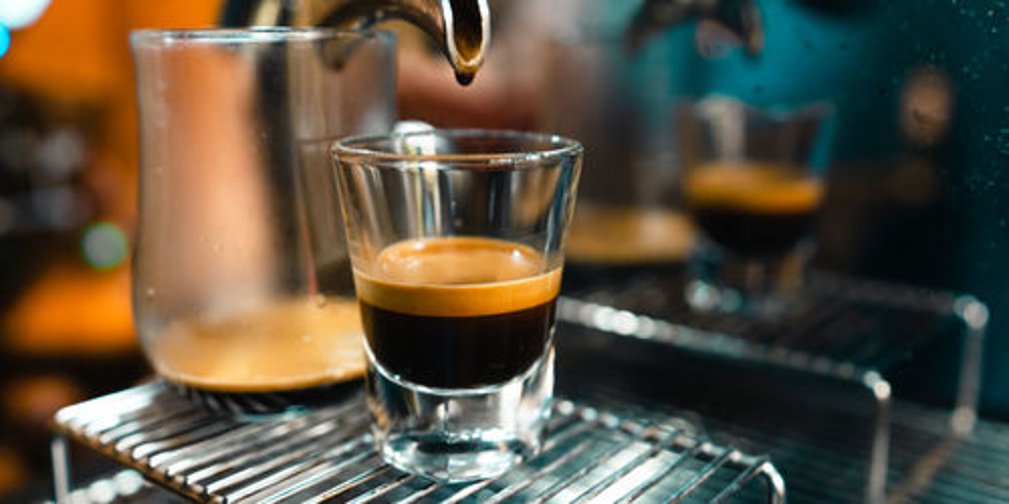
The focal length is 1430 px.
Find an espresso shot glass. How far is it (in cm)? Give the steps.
Location: (459, 289)
Endpoints: (459, 132), (459, 478)
Span in pixels = 478 - 132 = 346 px
True span: about 7.2 cm
Distance = focal length * true span / span in pixels = 1430 * 7.2 / 346 = 29.8 cm
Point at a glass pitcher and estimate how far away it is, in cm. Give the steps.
Location: (249, 206)
Endpoints: (241, 412), (261, 29)
Span in pixels = sqrt((261 - 241)^2 + (412 - 29)^2) = 384 px
True span: about 8.6 cm
Distance = focal length * true span / span in pixels = 1430 * 8.6 / 384 = 32.0 cm
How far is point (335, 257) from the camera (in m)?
0.326
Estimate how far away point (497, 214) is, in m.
0.302
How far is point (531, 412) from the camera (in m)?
0.307
